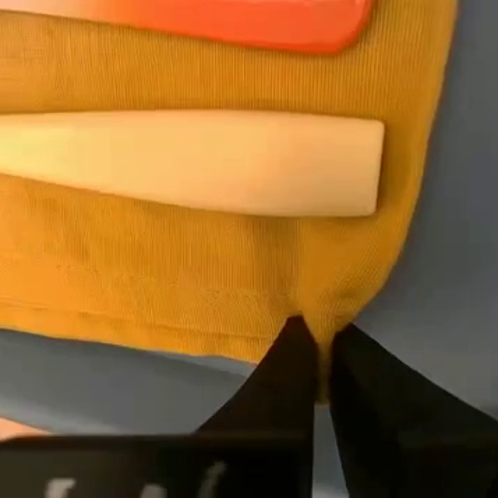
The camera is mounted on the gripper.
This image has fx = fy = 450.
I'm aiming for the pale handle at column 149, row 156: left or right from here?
Left

